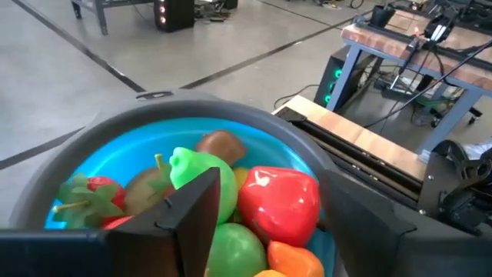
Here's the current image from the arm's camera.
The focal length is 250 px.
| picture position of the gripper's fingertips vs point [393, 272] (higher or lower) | Higher. |
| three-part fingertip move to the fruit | Right by 0.9 cm, then down by 3.5 cm, then forward by 3.9 cm. |
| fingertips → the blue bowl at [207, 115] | 13.4 cm. |
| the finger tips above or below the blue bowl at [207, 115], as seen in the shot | Below. |
